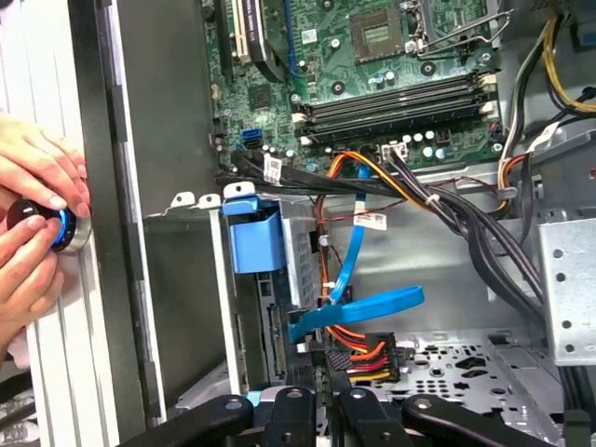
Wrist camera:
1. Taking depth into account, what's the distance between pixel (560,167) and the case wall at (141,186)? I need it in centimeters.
23.7 centimeters
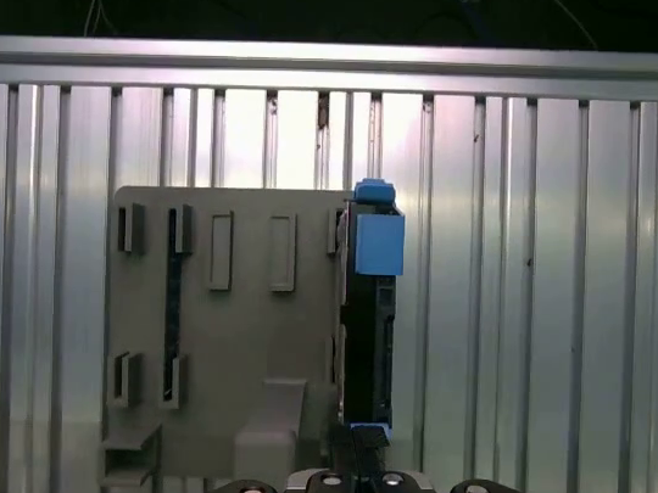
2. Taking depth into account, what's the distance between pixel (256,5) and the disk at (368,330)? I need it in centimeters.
120.7 centimeters
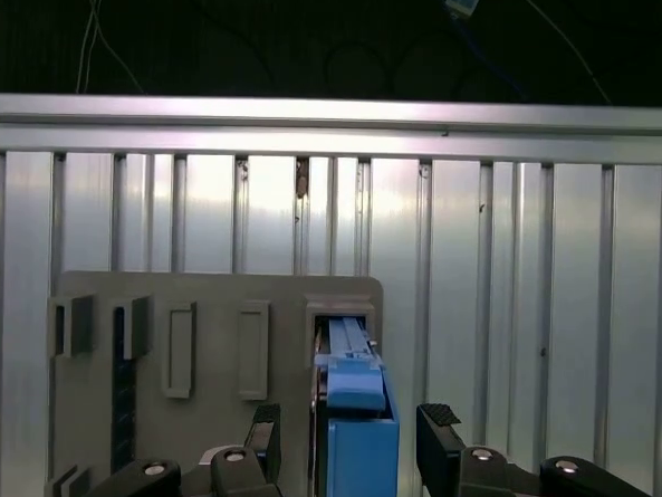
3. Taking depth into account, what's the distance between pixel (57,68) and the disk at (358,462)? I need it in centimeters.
133.3 centimeters
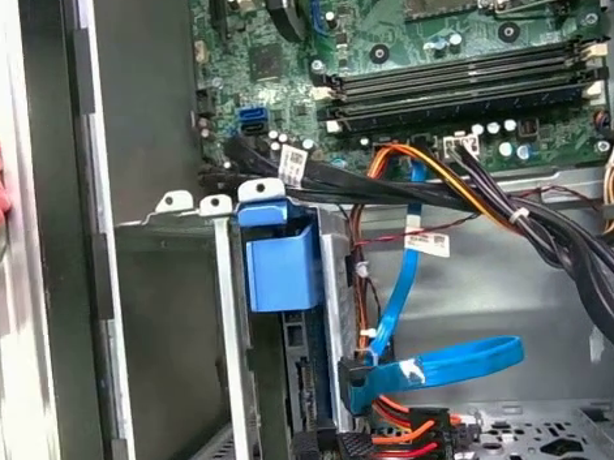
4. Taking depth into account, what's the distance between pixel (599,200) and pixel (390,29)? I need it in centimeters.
15.8 centimeters
